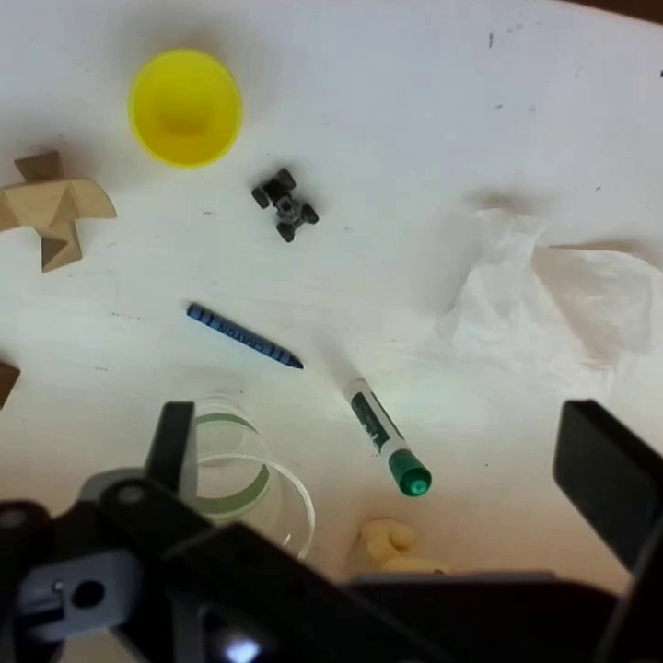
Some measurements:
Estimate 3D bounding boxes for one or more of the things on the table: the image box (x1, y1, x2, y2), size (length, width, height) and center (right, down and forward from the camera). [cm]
- green marker: [344, 378, 432, 497], [1.8, 1.7, 11.6], [3.0, 5.8, 40.9] cm
- yellow cup: [128, 49, 241, 169], [5.7, 5.7, 2.5], [-8.0, -12.1, 36.4] cm

